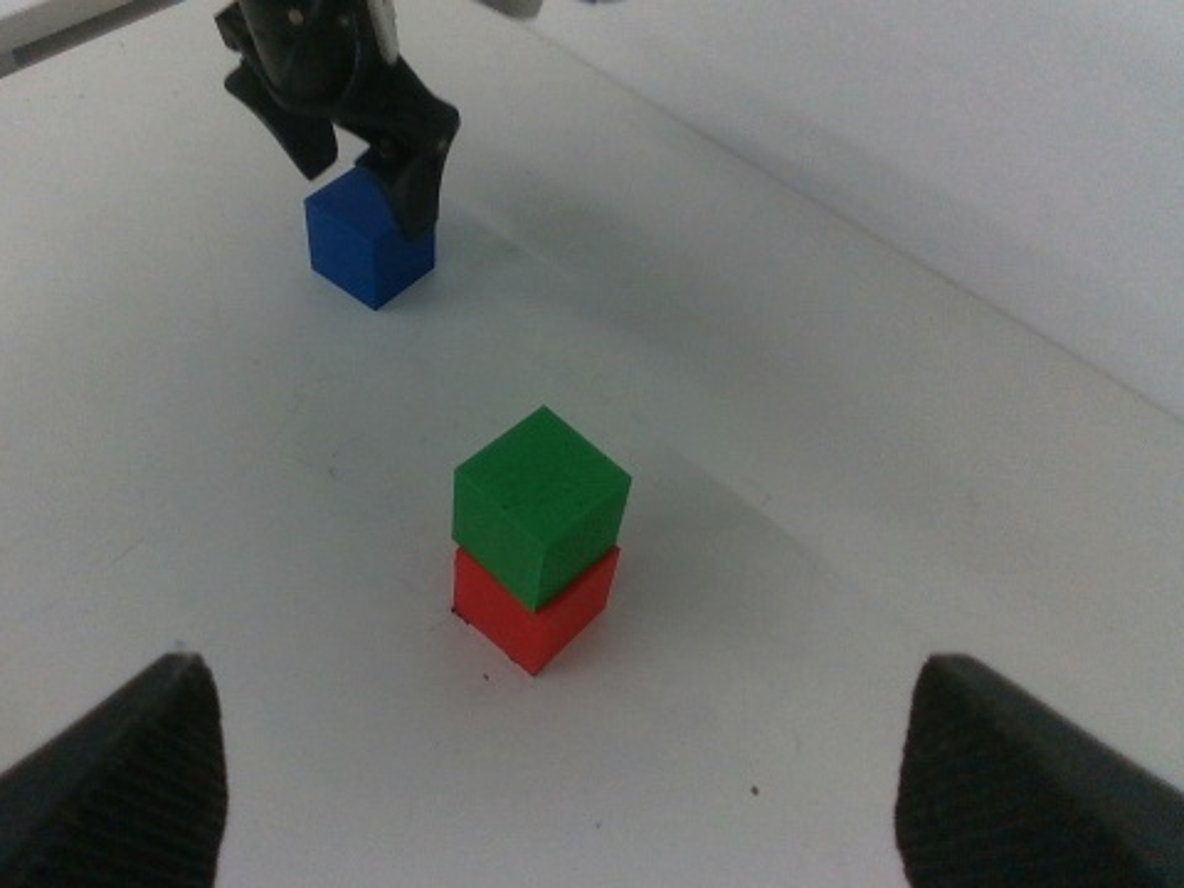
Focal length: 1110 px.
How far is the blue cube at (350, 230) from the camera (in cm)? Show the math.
True size ≈ 7.0 cm
Endpoints: (312, 195), (408, 283)
Size in pixels = sqrt((408 - 312)^2 + (283 - 195)^2) = 130 px
Distance from the camera = focal length * true size / size in pixels = 1110 * 7.0 / 130 = 59.8 cm
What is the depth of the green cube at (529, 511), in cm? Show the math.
True size ≈ 6.9 cm
Endpoints: (479, 563), (594, 447)
Size in pixels = sqrt((594 - 479)^2 + (563 - 447)^2) = 163 px
Distance from the camera = focal length * true size / size in pixels = 1110 * 6.9 / 163 = 47.0 cm
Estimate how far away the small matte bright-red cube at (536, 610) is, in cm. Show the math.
True size ≈ 6.5 cm
Endpoints: (457, 612), (600, 610)
Size in pixels = sqrt((600 - 457)^2 + (612 - 610)^2) = 143 px
Distance from the camera = focal length * true size / size in pixels = 1110 * 6.5 / 143 = 50.5 cm
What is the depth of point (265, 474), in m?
0.552
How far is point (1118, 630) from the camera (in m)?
0.544
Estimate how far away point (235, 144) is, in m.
0.698
